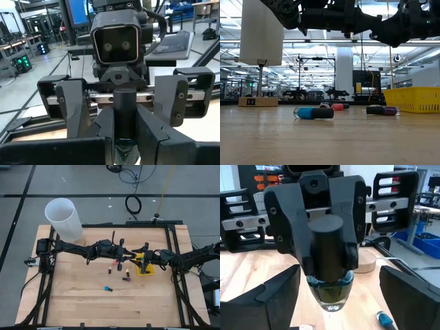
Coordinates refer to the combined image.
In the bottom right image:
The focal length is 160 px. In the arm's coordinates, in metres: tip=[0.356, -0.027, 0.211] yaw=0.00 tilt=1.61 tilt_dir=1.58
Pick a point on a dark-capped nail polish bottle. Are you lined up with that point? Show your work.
Dark-capped nail polish bottle: pixel (330, 286)
Spot straight below the gripper: (338, 270)
Error right in the picture: about -0.007 m
Error up in the picture: about -0.027 m
Picture right, in the arm's axes = (cos(yaw), sin(yaw)) = (cos(0.00), sin(0.00)) = (1.000, 0.000)
Picture up, in the arm's axes = (-sin(yaw), cos(yaw)) = (0.000, 1.000)
Move = error right * picture right + error up * picture up = -0.007 * (1.000, 0.000) + (-0.027) * (0.000, 1.000) = (-0.007, -0.027) m
Goal = tip + move = (0.356, -0.027) + (-0.007, -0.027) = (0.349, -0.054) m
Distance to move = sqrt((-0.007)^2 + (-0.027)^2) = 0.028 m
Lined up (within 0.02 m)? 0.028 >= 0.02, so no
